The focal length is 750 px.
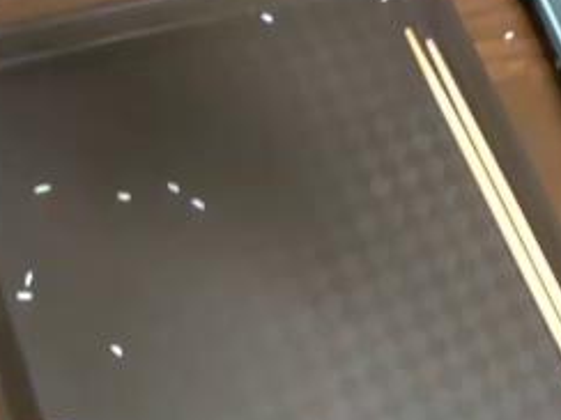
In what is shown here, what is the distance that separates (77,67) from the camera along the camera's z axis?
1.420ft

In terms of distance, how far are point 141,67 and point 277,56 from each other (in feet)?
0.246

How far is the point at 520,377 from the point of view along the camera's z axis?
400mm

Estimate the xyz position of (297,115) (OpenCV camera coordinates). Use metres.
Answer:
(0.012, -0.054, 0.437)

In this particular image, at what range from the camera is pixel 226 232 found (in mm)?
411

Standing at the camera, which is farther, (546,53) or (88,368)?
(546,53)

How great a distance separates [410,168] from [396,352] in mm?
108

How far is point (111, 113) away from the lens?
1.399 feet

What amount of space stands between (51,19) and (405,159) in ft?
0.681

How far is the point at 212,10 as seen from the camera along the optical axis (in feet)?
1.485

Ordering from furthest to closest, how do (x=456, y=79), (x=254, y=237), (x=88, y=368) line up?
(x=456, y=79) → (x=254, y=237) → (x=88, y=368)

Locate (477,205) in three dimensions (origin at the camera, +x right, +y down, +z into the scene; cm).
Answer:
(11.6, -0.3, 43.0)

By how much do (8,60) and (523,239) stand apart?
0.297 meters

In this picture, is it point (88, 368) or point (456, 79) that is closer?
point (88, 368)

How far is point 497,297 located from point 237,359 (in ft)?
0.481

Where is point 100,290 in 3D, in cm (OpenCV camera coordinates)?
(-8.5, 3.9, 39.6)

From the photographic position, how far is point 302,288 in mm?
405

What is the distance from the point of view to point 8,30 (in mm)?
433

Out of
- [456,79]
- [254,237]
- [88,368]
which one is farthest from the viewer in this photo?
[456,79]

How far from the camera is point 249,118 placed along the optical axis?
0.433m

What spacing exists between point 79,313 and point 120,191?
0.065 m

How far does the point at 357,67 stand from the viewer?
0.451 metres
